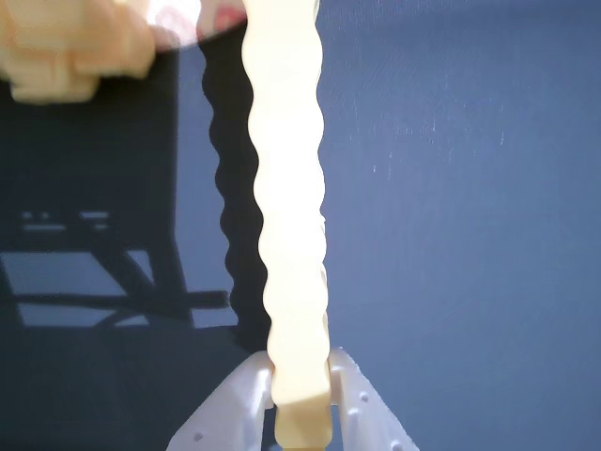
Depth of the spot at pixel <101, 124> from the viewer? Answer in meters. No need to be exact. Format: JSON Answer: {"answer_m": 0.13}
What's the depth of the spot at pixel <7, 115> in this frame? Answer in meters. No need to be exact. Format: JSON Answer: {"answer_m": 0.12}
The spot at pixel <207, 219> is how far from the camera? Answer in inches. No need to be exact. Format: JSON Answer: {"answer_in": 5}
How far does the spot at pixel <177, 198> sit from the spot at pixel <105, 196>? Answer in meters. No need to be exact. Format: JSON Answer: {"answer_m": 0.02}
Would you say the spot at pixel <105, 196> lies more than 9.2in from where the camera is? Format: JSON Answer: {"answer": false}
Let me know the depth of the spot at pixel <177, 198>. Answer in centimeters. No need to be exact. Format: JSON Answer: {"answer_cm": 13}
